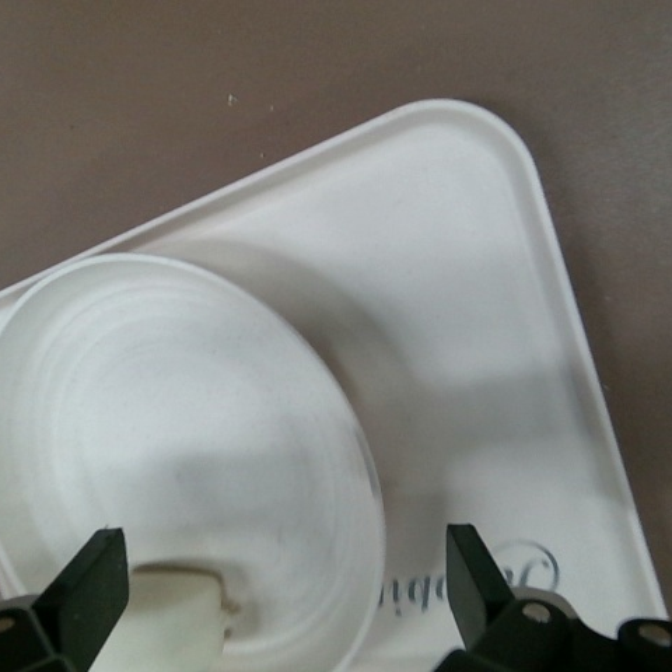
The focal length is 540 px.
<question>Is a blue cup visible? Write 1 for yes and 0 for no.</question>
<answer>0</answer>
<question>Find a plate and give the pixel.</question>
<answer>174,462</answer>
